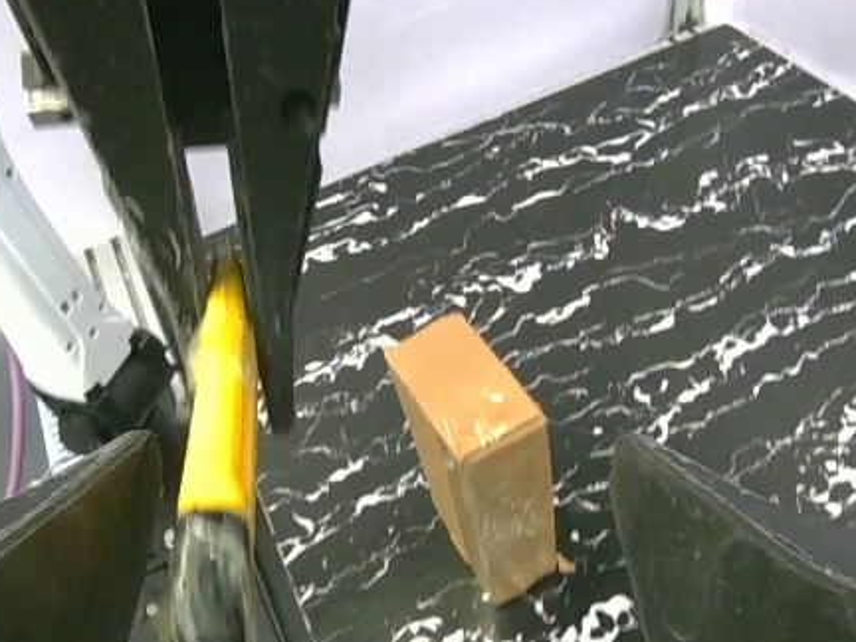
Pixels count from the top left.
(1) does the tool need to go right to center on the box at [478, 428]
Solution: Yes.
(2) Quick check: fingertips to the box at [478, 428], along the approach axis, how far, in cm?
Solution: 14.5
